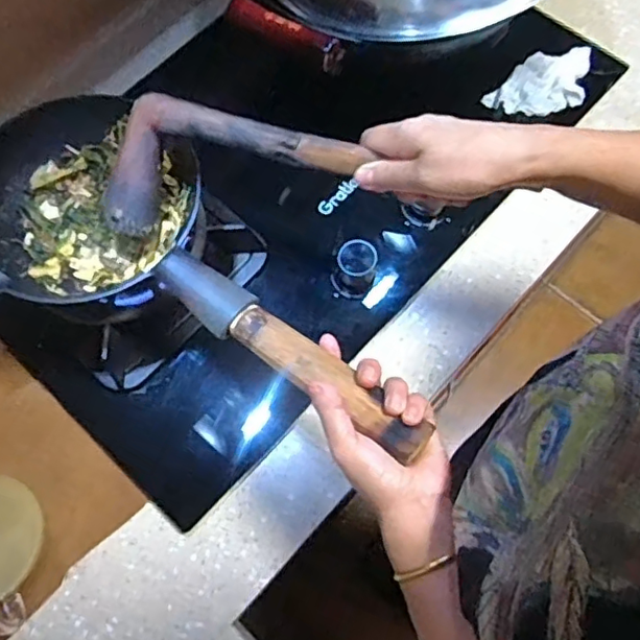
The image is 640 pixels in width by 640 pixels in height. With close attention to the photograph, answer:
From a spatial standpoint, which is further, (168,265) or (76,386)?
(76,386)

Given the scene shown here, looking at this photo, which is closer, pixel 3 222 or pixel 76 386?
pixel 3 222

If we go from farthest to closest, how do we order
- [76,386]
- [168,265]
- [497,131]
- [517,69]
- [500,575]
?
[517,69], [76,386], [168,265], [497,131], [500,575]

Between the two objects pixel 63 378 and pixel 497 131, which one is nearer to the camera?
pixel 497 131

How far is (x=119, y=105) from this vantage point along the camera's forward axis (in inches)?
24.83

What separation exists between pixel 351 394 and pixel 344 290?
239 mm

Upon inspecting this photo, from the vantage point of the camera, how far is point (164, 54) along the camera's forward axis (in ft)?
2.632

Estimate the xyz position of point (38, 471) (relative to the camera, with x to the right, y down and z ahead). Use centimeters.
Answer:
(-28.5, 15.3, 62.8)

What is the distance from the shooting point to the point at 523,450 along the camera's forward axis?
1.243 ft

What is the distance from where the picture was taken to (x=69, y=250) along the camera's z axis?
2.037ft

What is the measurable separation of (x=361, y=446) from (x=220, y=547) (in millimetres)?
240

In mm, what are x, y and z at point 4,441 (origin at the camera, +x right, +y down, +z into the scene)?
(-326, 125, 642)

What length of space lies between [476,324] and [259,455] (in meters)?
0.272

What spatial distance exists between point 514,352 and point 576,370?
116.5 cm

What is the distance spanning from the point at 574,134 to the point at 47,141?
494 mm

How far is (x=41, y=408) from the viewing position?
0.655 metres

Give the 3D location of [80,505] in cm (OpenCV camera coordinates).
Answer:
(-23.9, 18.6, 61.9)

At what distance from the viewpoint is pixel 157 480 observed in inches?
24.62

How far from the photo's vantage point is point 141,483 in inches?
24.63

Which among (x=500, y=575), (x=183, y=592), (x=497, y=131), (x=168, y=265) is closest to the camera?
(x=500, y=575)

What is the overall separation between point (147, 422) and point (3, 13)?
480 mm

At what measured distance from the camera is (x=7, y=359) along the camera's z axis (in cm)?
68.0

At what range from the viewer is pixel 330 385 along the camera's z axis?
1.529ft
